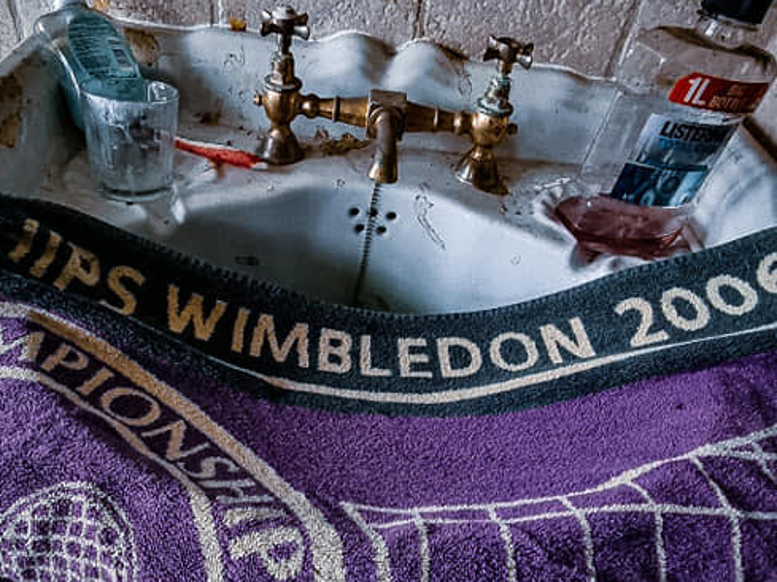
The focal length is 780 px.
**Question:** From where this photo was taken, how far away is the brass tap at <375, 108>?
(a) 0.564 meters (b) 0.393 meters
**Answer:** (a)

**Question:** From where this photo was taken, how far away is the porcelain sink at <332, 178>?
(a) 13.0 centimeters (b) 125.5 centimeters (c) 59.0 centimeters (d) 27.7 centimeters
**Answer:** (c)

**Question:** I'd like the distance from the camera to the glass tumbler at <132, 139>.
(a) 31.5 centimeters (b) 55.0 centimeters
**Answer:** (b)

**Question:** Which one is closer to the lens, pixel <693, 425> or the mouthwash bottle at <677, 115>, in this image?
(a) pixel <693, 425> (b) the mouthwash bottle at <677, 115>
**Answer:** (a)

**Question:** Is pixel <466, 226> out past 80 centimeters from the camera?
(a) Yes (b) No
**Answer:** (b)

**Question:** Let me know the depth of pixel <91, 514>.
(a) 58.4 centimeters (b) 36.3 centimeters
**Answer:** (b)

